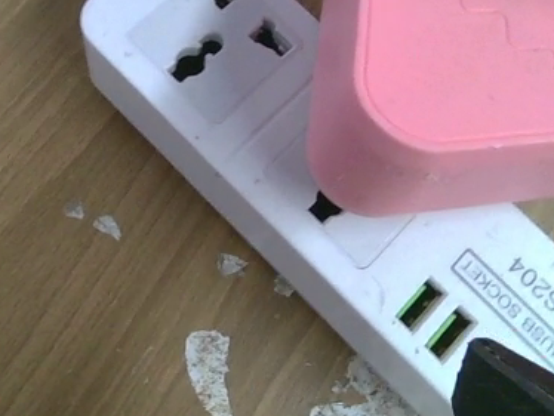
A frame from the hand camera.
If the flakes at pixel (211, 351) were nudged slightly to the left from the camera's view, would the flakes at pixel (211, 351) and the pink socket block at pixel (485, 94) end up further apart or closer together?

further apart

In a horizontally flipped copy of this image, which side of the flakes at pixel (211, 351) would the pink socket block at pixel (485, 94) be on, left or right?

left

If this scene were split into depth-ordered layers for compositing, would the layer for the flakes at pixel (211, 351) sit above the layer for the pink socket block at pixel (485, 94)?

no

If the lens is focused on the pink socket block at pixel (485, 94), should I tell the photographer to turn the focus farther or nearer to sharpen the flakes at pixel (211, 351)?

farther

